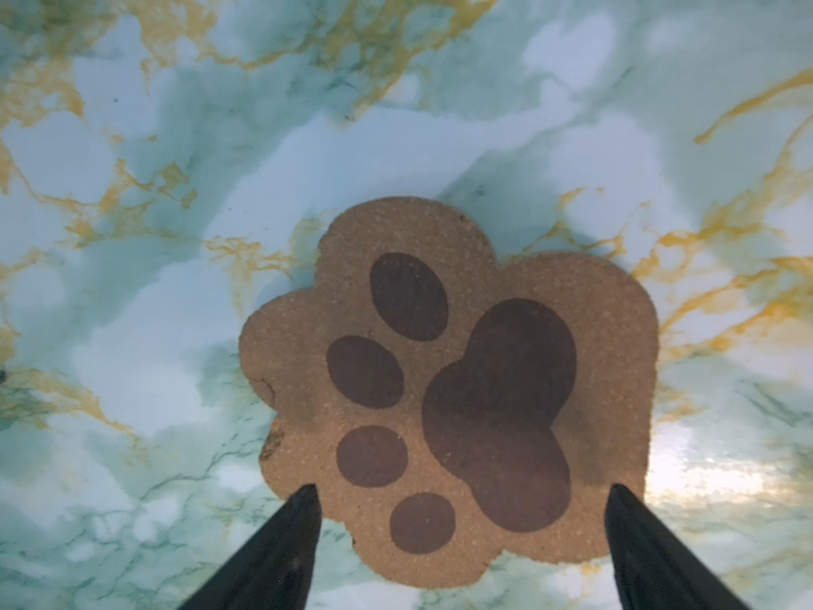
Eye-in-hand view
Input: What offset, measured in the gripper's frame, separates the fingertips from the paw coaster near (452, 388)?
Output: To bring the fingertips to the paw coaster, the gripper must move 0.1 centimeters left, 1.9 centimeters up and 2.1 centimeters forward.
